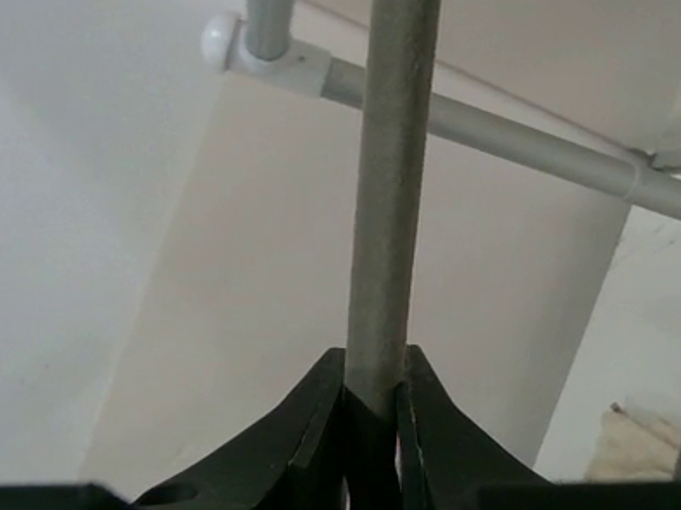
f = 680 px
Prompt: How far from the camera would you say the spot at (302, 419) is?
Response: 10.1 cm

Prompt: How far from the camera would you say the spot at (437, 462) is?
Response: 8.2 cm

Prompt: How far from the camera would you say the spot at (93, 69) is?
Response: 83.9 cm

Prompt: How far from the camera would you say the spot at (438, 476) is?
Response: 7.8 cm

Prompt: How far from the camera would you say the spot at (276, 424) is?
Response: 9.9 cm

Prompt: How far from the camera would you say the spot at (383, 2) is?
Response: 10.0 cm

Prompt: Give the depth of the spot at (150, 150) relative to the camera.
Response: 85.5 cm

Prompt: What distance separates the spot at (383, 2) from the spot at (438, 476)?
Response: 6.7 cm

